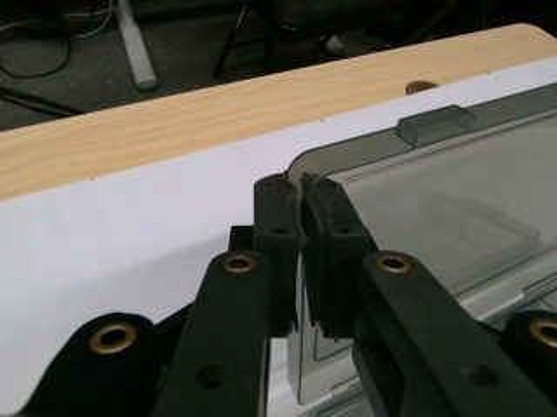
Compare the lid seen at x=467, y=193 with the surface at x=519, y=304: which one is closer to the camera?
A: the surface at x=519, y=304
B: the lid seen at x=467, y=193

B: the lid seen at x=467, y=193

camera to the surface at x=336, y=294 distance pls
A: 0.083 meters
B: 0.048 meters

A: 0.083 meters

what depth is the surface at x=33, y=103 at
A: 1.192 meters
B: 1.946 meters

A: 1.192 meters

